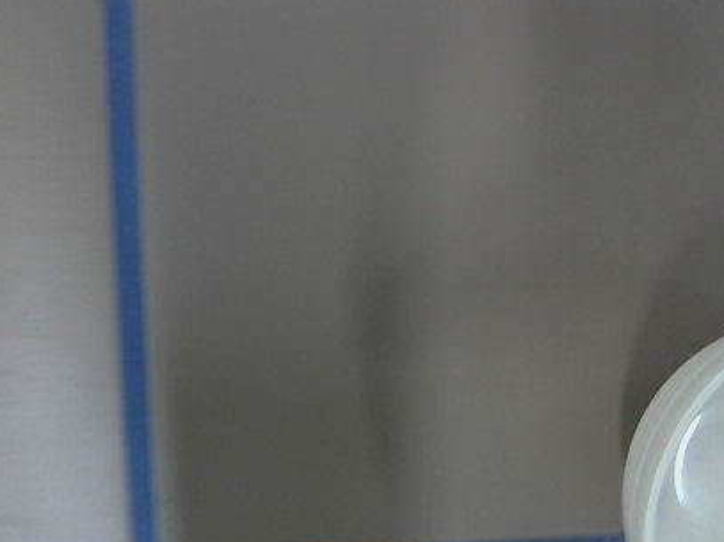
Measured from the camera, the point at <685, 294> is 32.9 centimeters away.
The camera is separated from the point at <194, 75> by 30.4 centimeters.
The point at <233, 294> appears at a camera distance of 31.3 centimeters.
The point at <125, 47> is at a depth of 30.1 centimeters.
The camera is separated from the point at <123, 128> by 30.3 centimeters.
